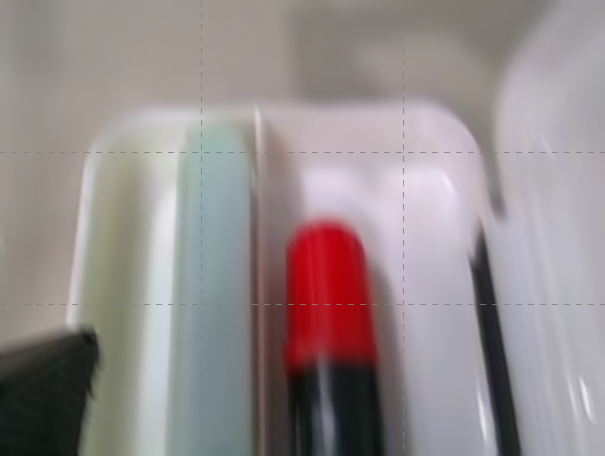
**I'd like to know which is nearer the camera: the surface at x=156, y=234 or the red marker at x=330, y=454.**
The red marker at x=330, y=454

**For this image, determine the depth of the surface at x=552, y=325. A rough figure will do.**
7in

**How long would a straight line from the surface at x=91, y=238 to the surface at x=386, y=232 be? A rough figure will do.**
3in

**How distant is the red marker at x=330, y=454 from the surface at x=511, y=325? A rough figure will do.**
2in

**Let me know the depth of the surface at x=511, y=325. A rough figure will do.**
7in

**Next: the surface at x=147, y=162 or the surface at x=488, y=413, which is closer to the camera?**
The surface at x=488, y=413

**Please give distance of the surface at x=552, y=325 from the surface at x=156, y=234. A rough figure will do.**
4in

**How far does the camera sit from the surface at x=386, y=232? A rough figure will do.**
8in

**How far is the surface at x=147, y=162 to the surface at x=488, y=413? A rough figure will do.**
4in

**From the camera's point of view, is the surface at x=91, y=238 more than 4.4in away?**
Yes

